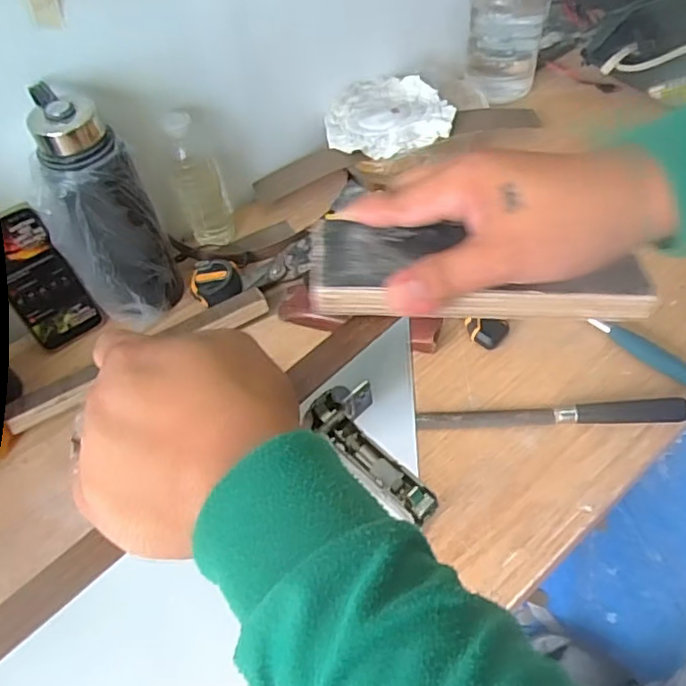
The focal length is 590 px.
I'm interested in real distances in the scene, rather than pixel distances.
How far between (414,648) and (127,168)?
1.855 feet

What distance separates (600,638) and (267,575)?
1.071 meters

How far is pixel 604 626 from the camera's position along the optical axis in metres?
1.056

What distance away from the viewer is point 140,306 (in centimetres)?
70.5

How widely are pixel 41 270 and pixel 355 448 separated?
54.1 cm

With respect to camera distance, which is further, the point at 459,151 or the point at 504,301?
the point at 459,151

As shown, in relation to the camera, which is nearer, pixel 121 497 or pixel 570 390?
pixel 121 497

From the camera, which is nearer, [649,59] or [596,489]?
[596,489]

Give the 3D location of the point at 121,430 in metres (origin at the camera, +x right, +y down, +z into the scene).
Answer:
(-0.090, 0.035, 0.242)

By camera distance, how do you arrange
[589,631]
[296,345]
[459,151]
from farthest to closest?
[589,631] → [459,151] → [296,345]

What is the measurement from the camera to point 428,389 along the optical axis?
2.159 ft

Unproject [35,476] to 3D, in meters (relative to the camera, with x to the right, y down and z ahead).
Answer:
(-0.320, 0.139, 0.618)

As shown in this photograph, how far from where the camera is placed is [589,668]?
0.976 meters

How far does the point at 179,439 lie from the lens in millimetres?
237

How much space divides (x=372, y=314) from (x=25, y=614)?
20.4cm

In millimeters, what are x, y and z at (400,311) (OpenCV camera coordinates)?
(28, -16, 293)

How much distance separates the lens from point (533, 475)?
1.978ft

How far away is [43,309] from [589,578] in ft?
3.376

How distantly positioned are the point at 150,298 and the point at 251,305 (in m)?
0.123

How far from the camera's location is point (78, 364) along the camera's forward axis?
0.723 m

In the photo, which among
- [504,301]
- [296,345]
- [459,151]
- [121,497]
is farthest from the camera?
[459,151]

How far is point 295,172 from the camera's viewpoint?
0.843 metres

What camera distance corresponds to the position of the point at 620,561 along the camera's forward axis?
1122 mm
